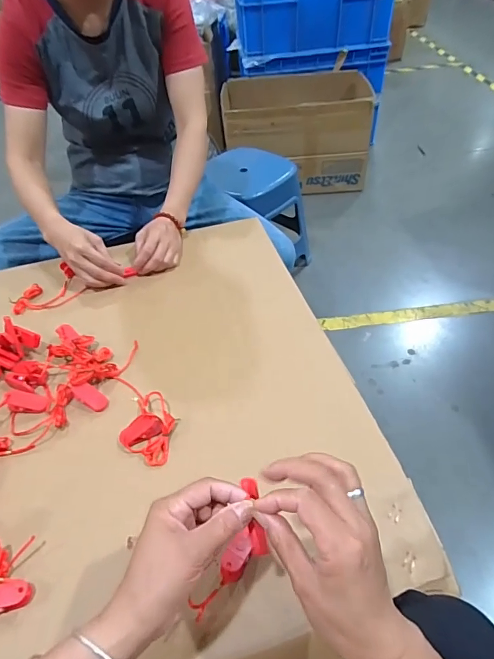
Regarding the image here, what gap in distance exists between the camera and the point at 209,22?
2018 millimetres

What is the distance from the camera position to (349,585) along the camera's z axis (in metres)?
0.26

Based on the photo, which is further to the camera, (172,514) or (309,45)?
(309,45)

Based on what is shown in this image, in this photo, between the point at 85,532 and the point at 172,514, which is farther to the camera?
the point at 85,532

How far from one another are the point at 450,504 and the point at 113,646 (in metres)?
0.77

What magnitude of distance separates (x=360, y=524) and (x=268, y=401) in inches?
9.67

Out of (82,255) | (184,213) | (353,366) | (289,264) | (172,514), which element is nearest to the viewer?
(172,514)

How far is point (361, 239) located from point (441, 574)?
4.204 ft

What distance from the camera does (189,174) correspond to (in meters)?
0.77

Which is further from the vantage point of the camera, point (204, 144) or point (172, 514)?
point (204, 144)

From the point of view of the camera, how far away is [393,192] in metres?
1.65

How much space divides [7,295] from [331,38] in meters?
1.62

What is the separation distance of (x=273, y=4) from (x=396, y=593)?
183.3 centimetres

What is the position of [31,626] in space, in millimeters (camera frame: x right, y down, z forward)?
(-193, 266, 370)

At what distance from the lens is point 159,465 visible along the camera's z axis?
1.522ft

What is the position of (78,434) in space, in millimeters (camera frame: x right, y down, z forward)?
(-203, 125, 495)

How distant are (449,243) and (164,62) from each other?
112.1 centimetres

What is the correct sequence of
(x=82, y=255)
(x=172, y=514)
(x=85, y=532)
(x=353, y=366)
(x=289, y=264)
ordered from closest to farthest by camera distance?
(x=172, y=514) → (x=85, y=532) → (x=82, y=255) → (x=289, y=264) → (x=353, y=366)

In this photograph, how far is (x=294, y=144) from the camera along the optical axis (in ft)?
5.04

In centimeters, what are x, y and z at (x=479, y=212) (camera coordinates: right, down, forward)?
(84.7, -42.4, 150.4)

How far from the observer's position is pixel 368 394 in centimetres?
102.8

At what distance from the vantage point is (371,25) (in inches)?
62.71

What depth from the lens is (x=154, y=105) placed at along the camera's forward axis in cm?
81.4
